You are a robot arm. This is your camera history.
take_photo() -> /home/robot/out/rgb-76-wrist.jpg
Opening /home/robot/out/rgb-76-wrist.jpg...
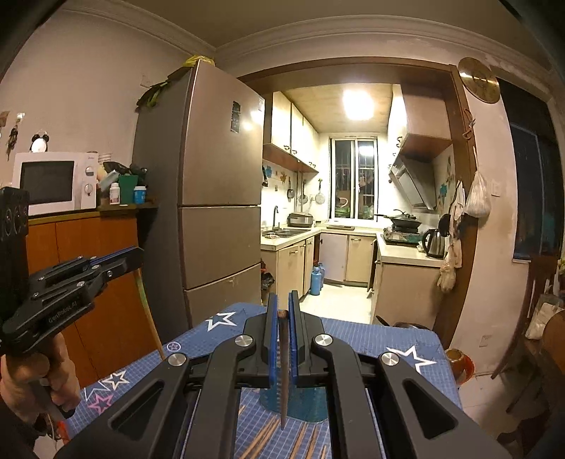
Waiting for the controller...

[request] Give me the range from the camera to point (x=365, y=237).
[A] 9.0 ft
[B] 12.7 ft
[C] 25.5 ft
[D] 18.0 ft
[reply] [A]
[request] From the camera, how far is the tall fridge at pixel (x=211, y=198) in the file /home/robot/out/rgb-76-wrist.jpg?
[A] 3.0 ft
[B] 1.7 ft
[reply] [A]
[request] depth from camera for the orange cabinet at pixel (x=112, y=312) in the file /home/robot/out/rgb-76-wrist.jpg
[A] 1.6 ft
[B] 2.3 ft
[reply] [B]
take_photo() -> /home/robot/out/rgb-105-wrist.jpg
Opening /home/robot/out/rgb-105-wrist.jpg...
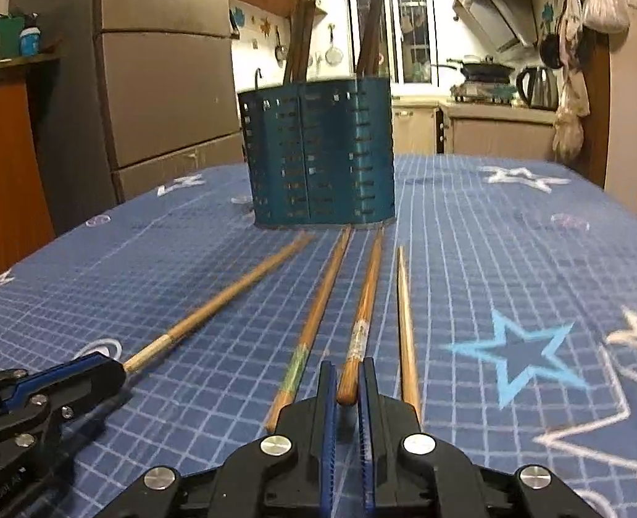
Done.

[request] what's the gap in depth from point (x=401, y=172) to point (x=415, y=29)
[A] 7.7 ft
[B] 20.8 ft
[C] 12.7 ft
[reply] [A]
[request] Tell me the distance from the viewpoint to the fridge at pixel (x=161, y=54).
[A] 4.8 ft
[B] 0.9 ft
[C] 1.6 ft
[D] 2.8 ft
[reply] [D]
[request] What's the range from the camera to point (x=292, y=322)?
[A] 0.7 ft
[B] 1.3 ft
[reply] [A]
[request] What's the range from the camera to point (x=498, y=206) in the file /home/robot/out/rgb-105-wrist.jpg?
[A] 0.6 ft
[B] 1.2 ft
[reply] [B]
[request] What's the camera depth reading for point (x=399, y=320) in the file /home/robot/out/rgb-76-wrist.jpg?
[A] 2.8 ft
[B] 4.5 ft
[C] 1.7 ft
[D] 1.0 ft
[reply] [B]
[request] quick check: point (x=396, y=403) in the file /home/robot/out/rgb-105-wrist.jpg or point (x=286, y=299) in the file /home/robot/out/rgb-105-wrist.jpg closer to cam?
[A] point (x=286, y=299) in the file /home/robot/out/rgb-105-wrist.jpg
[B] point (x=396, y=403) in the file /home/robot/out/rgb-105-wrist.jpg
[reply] [B]
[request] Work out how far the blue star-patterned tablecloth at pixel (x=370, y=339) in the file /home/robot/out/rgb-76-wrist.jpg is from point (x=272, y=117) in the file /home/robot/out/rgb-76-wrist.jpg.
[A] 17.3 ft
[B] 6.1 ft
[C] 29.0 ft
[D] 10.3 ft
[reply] [B]
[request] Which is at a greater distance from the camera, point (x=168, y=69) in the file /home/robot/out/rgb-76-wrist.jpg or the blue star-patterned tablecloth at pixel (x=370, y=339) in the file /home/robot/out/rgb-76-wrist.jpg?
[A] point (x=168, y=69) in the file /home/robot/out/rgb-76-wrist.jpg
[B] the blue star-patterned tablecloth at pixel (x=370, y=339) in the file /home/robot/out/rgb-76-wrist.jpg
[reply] [A]
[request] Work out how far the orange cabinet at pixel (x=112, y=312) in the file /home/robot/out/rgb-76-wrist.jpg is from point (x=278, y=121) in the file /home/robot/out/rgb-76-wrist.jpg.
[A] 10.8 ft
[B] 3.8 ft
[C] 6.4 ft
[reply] [C]
